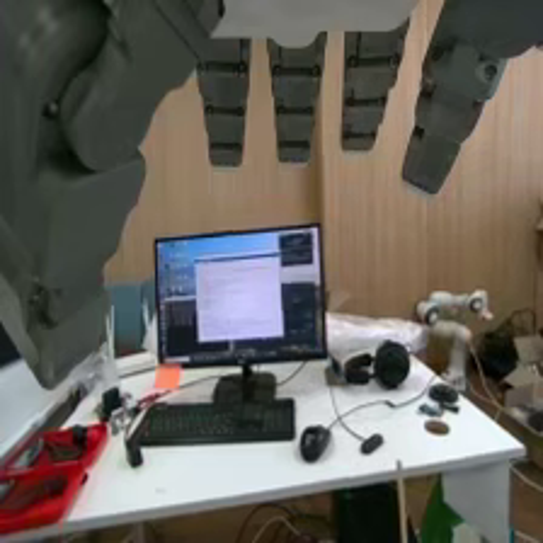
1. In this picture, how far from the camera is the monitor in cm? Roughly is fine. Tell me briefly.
Its depth is about 106 cm.
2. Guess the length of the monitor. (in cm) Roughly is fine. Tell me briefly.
I'd put the monitor at 53 cm.
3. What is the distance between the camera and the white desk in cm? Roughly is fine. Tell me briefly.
77 cm or so.
